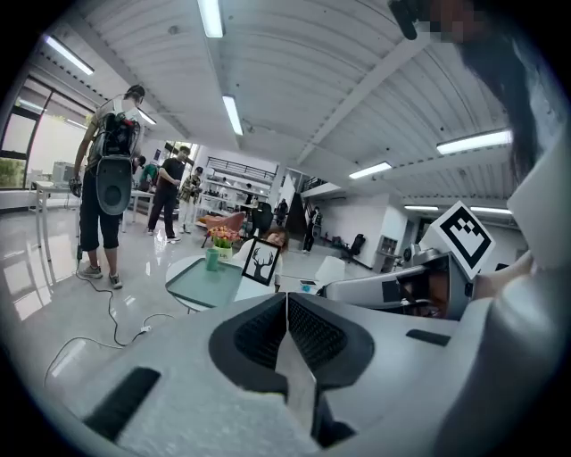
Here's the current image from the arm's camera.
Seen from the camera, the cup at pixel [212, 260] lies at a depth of 0.569 meters.
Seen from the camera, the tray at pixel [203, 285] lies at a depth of 0.453 meters.
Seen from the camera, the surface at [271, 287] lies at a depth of 0.604 meters.
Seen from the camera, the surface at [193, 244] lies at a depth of 2.411 meters.
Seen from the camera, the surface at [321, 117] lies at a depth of 1.957 meters.
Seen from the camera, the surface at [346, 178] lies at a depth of 4.217 meters.
